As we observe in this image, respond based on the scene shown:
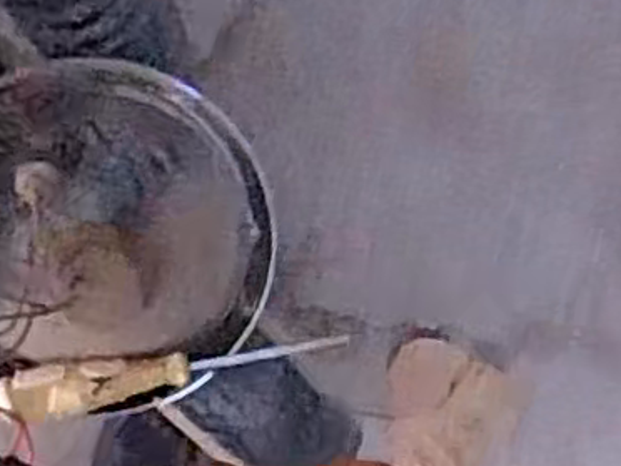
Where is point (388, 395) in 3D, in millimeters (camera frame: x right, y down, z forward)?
(81, 169, 1152)

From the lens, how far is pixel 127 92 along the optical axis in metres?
0.542

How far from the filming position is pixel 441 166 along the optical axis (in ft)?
3.678

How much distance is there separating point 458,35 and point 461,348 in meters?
0.317

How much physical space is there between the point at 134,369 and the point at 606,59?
2.387 feet

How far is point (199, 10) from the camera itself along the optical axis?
1079mm

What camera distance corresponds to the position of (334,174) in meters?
1.119

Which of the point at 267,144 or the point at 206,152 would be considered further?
the point at 267,144

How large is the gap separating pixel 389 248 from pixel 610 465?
346 mm

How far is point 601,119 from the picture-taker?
1132 mm

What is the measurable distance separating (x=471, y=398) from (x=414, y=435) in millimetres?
71

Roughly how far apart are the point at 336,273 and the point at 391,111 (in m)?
0.172

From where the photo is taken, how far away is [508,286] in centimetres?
113.7

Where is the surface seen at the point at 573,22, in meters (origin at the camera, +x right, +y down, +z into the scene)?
(0.264, -0.211, 1.129)

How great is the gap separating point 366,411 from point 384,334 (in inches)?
3.30

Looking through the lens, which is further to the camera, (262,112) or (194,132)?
(262,112)

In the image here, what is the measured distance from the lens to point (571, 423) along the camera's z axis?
46.01 inches

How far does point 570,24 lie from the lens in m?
1.129

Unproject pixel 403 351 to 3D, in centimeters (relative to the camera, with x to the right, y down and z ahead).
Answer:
(9.6, 12.3, 114.7)

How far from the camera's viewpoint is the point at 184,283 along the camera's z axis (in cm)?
57.2

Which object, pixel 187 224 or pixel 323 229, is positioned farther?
pixel 323 229
